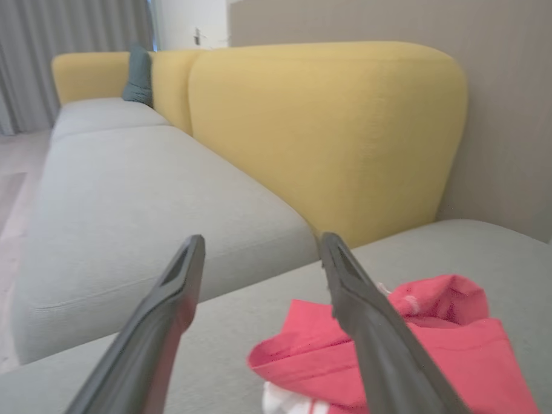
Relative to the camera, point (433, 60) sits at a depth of 55.9 centimetres.
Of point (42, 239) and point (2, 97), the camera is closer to point (42, 239).
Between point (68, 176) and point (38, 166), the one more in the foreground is point (68, 176).
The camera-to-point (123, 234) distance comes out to 51.9 centimetres.
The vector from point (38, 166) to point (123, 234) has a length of 188.5 centimetres.
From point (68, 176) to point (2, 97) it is 270.9 centimetres.
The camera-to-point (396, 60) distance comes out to 52.6 centimetres.
